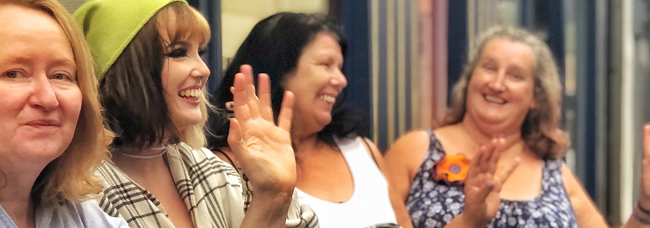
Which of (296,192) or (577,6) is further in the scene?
(577,6)

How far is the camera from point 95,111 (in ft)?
5.66

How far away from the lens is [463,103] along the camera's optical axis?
3.86 m

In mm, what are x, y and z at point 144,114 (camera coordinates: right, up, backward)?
(-387, -1, -2130)

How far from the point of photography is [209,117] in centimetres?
285

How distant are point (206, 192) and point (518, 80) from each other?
1.82 m

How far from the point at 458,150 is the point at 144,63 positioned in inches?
68.4

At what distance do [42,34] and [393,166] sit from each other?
6.76 feet

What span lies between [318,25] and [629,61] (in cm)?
834

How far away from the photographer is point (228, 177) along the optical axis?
227 cm

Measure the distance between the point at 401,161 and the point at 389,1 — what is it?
1542 millimetres

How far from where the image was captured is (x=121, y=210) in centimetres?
202

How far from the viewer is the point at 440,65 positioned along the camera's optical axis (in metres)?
6.11

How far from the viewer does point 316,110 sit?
293 centimetres

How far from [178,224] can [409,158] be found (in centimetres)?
151

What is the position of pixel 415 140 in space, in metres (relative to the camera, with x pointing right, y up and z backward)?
(0.33, -0.10, -3.58)

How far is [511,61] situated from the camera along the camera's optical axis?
367cm

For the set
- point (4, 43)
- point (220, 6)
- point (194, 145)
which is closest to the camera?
point (4, 43)

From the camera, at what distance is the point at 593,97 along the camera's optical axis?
9.58m

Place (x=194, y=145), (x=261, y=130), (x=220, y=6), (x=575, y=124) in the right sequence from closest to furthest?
(x=261, y=130)
(x=194, y=145)
(x=220, y=6)
(x=575, y=124)

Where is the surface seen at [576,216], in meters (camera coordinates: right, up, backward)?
(0.93, -0.38, -3.56)

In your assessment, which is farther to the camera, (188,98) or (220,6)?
(220,6)

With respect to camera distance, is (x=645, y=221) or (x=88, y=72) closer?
(x=88, y=72)
